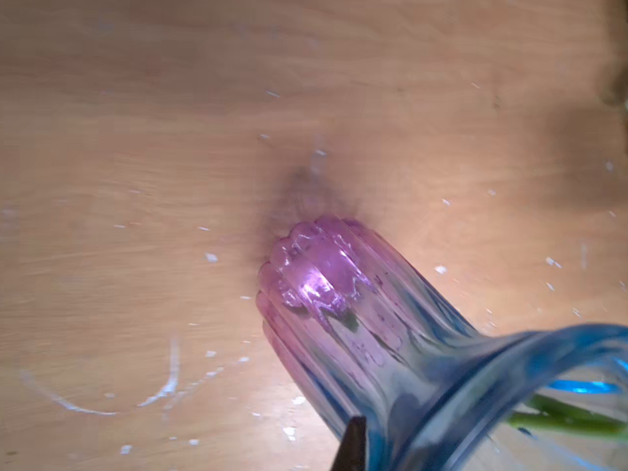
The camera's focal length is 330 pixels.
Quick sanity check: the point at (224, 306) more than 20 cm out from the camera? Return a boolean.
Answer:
True
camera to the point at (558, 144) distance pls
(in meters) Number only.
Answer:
0.29
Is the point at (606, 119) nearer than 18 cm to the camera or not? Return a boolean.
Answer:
False
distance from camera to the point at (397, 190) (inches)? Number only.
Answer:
11
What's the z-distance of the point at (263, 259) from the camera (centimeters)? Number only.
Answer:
28
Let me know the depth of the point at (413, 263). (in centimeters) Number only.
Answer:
28
